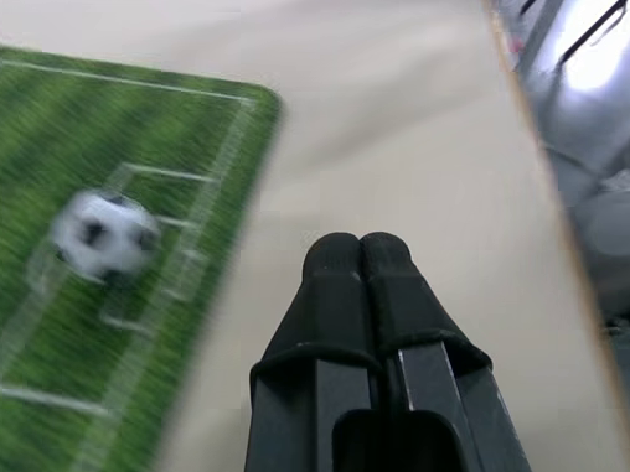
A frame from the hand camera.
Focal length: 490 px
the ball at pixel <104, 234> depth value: 5.2in.
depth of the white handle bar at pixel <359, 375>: Not in this picture.
